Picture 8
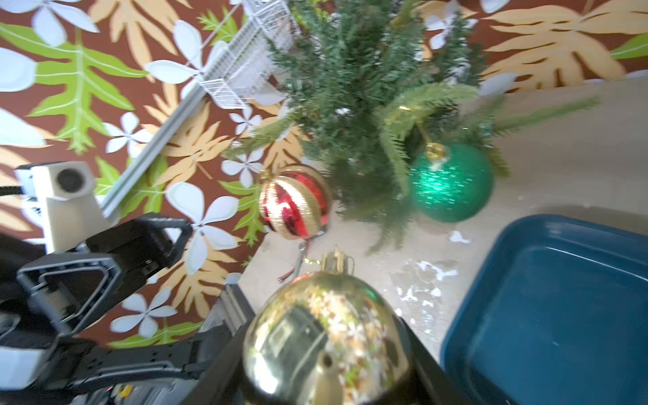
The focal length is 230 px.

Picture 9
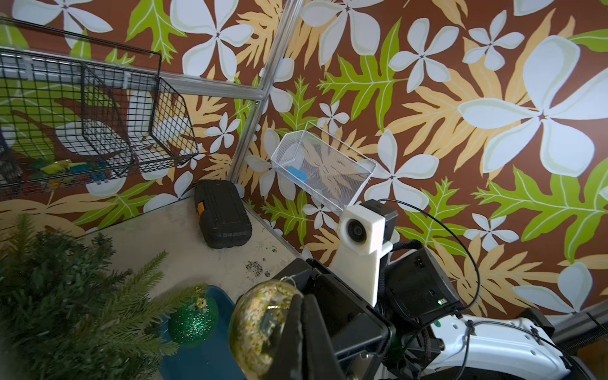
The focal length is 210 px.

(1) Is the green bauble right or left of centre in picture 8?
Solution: right
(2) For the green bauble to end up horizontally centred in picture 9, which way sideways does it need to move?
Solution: right
